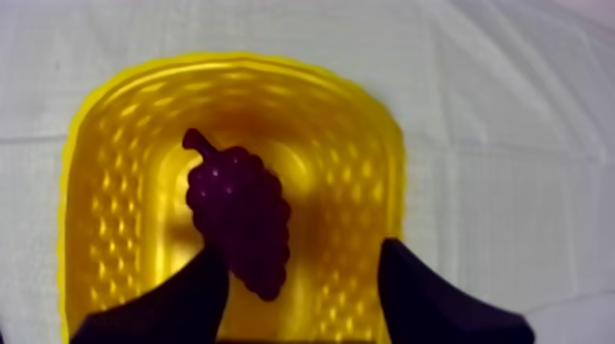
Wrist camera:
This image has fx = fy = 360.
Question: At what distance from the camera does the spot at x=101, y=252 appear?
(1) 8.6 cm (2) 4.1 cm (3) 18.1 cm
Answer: (3) 18.1 cm

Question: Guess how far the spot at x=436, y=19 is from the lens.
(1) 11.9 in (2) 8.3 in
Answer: (1) 11.9 in

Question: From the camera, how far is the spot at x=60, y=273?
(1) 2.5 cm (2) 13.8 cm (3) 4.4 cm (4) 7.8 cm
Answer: (2) 13.8 cm

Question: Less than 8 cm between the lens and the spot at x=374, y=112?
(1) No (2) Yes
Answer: (1) No

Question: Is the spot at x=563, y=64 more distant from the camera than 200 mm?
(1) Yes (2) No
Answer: (1) Yes

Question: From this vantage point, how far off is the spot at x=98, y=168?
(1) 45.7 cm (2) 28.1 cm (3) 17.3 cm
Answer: (3) 17.3 cm

